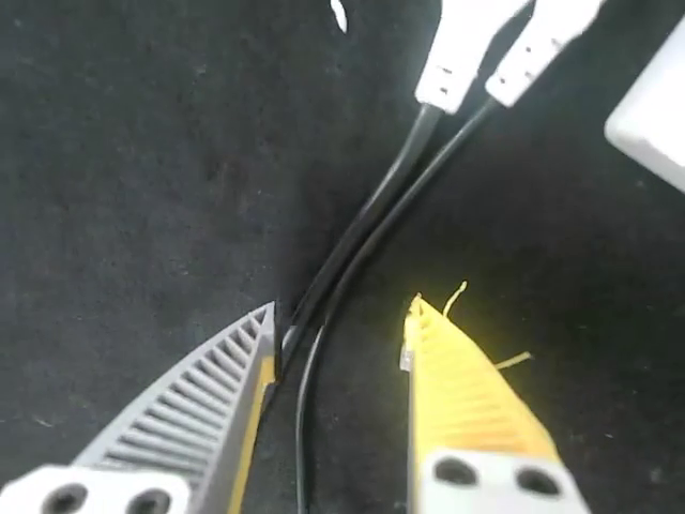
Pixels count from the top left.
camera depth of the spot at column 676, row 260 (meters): 0.112
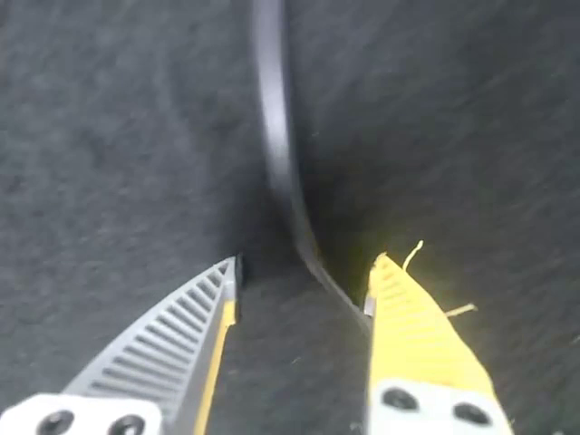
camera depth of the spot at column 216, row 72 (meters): 0.104
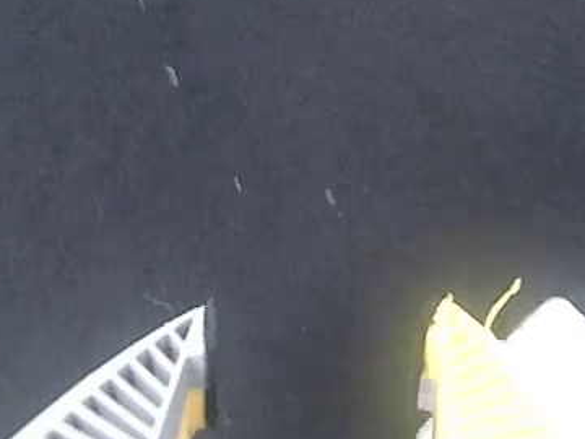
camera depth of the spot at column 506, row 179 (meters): 0.225
